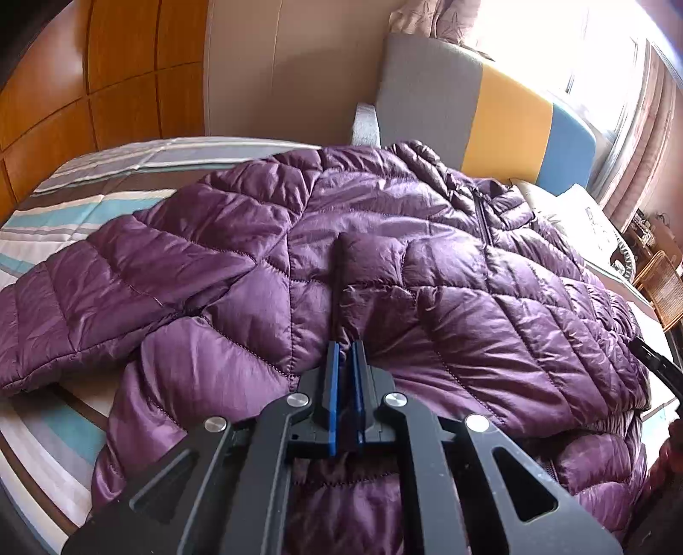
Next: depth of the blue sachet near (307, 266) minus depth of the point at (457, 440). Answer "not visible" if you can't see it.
not visible
